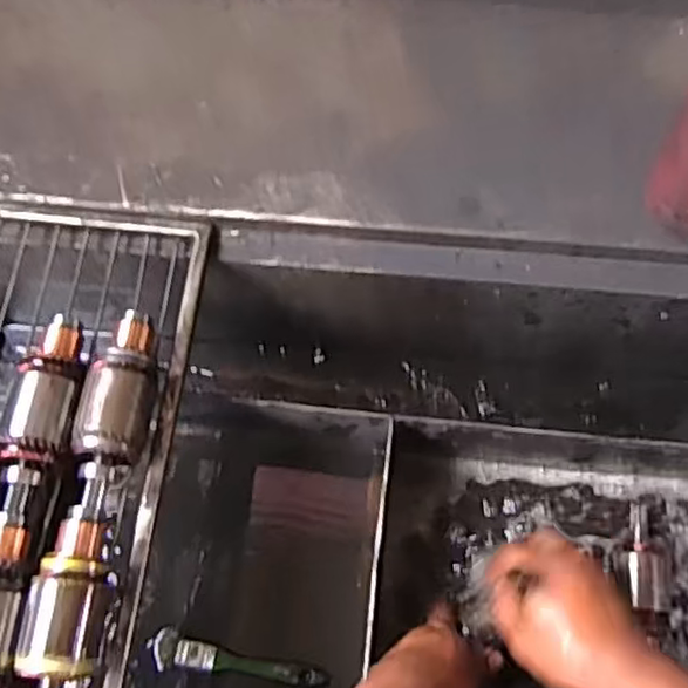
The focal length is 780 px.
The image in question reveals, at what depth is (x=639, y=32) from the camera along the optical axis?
2.336ft

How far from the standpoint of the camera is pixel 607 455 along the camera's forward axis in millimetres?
763

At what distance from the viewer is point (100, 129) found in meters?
0.71

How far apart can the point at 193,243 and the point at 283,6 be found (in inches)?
9.94

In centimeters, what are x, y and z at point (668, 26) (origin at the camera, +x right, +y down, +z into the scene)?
(29.3, -28.6, 70.6)

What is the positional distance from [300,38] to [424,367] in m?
0.34

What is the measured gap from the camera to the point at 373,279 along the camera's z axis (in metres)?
0.68

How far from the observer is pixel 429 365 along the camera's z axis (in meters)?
0.83

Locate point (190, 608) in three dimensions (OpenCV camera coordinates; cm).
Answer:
(-18.0, 31.0, 90.3)

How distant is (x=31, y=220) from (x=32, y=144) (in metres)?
0.07

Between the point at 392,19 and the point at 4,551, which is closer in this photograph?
the point at 4,551

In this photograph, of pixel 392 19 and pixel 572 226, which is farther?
pixel 392 19

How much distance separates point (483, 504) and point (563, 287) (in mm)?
229

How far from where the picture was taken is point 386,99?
698 mm

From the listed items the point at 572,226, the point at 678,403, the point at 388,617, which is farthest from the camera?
the point at 678,403

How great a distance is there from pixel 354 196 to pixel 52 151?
10.68 inches

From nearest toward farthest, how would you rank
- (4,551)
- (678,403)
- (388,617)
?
1. (4,551)
2. (388,617)
3. (678,403)

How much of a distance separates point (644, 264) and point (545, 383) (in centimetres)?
19.5

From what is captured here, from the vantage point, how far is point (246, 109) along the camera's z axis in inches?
27.92

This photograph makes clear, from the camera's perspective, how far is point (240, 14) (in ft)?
2.45

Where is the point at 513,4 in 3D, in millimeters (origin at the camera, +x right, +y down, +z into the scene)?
(154, -307, 715)

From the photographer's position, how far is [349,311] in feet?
2.44
